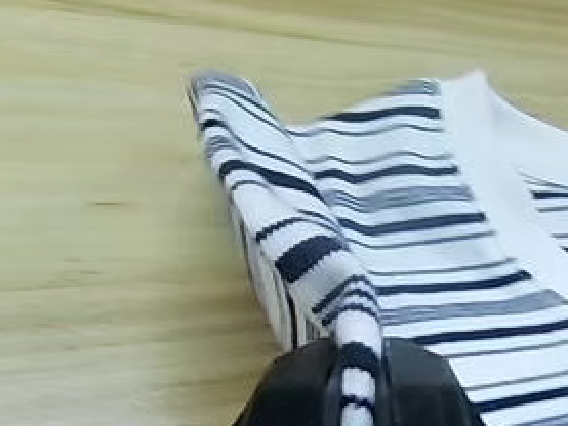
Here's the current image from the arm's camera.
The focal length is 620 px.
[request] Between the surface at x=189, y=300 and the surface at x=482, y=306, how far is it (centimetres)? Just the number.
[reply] 7.3
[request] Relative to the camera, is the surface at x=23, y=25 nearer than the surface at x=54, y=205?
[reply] no
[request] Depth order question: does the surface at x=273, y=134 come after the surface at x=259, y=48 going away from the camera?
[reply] no
